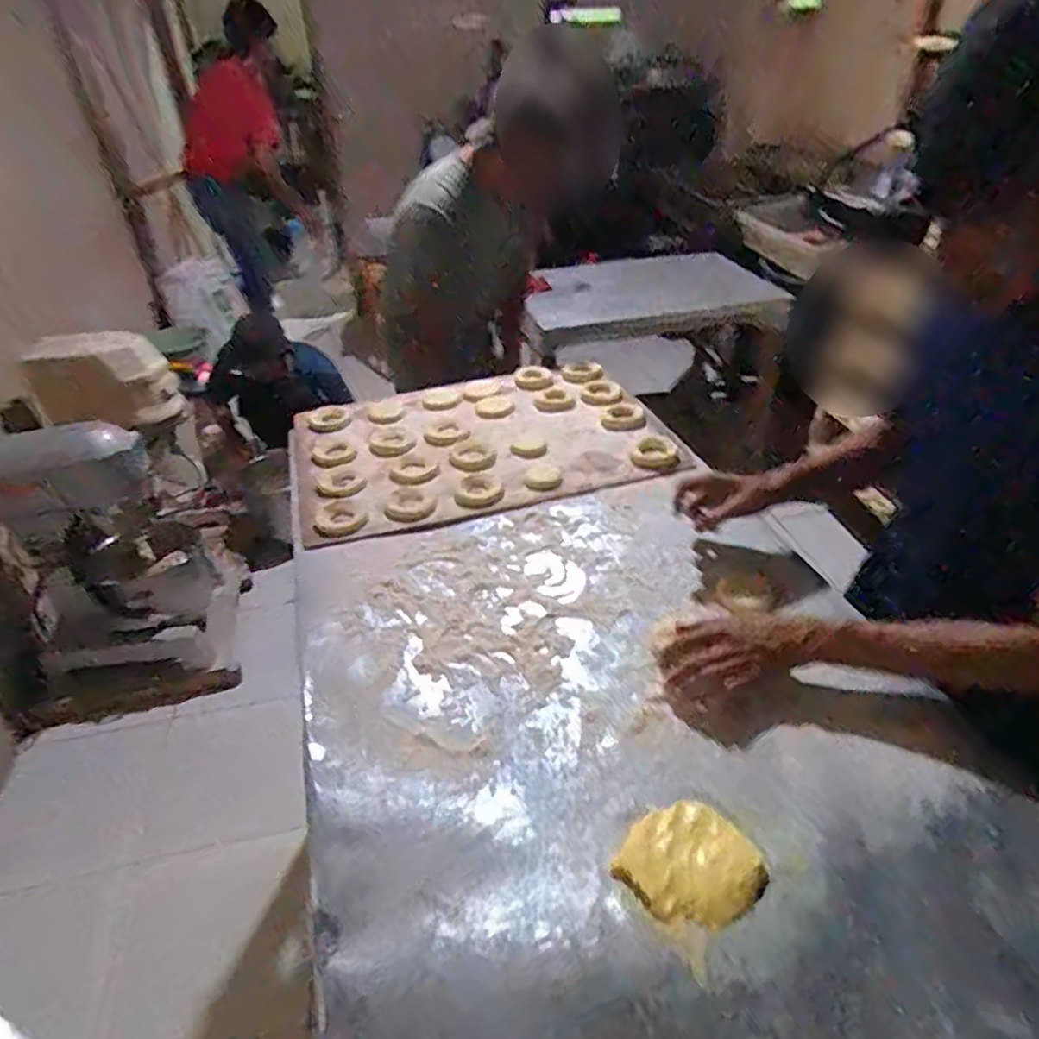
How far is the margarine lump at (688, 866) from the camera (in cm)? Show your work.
Edges: (639, 819), (740, 917)
True size ≈ 11.6 cm
Size in the image = √((740 − 639)² + (917 − 819)²) = 141 px
Focal length ≈ 670 px
Distance = focal length × true size / size in the image = 670 × 11.6 / 141 = 55.1 cm
